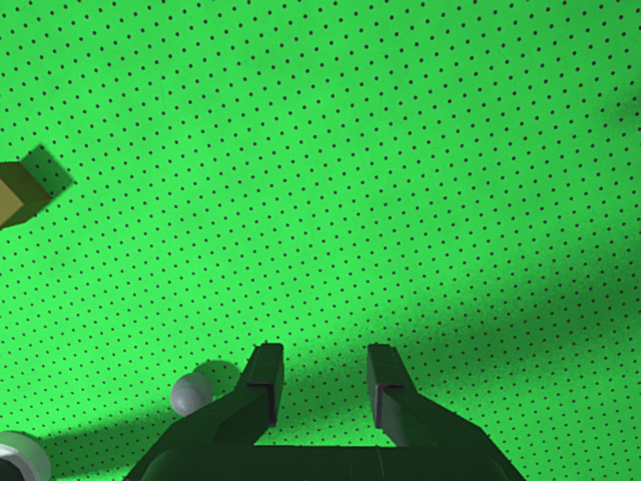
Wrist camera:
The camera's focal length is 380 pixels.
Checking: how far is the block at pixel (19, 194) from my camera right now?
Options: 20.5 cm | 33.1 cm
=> 33.1 cm
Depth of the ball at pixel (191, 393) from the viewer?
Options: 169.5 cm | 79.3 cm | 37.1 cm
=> 37.1 cm
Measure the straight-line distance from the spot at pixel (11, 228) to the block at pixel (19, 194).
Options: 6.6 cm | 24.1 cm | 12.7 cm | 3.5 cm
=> 6.6 cm
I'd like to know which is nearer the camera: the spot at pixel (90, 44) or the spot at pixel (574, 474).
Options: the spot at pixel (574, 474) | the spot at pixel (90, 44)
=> the spot at pixel (90, 44)
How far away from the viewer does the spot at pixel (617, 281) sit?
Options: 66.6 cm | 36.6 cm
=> 36.6 cm
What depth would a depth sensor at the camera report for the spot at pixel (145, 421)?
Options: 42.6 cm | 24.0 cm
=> 42.6 cm
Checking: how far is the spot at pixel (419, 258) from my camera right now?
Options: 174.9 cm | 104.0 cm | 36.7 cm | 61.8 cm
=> 36.7 cm
